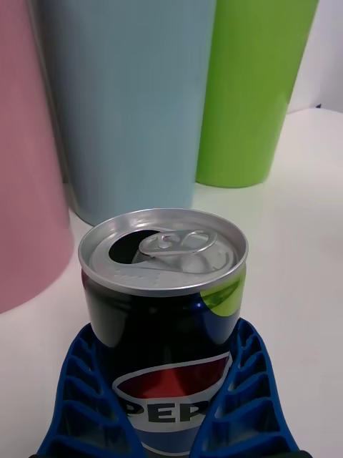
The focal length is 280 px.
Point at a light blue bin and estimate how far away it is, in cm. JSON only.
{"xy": [128, 99], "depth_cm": 21.8}
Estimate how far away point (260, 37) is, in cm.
28.0
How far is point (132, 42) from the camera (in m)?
0.195
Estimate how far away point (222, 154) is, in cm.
35.6
